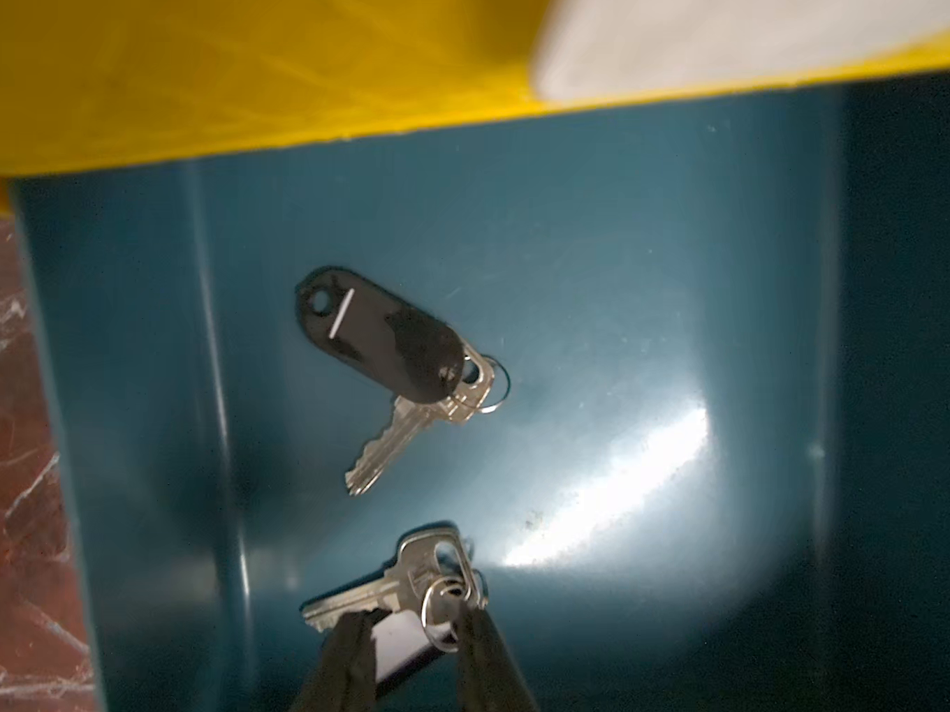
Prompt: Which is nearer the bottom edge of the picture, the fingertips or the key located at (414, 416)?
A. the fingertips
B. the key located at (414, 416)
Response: A

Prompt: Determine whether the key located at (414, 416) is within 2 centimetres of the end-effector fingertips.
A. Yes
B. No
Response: B

